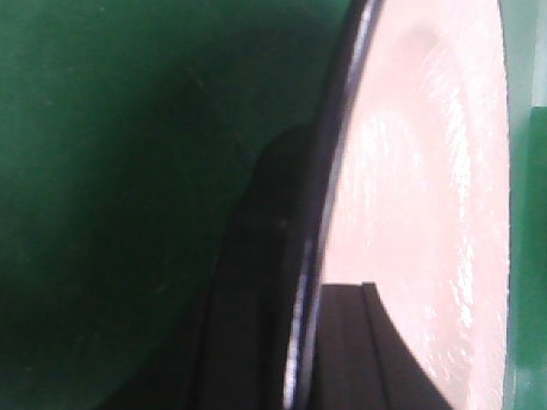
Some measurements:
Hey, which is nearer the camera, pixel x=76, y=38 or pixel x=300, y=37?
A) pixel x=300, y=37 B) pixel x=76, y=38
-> B
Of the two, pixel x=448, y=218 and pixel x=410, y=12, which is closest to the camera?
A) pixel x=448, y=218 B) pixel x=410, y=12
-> B
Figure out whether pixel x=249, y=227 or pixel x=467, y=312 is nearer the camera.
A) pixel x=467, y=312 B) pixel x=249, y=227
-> B
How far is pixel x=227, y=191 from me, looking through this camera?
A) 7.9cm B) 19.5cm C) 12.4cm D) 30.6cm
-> B
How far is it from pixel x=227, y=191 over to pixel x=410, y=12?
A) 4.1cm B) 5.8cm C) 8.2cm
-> C
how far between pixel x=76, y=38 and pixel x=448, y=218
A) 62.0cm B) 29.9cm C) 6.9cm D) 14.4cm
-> D
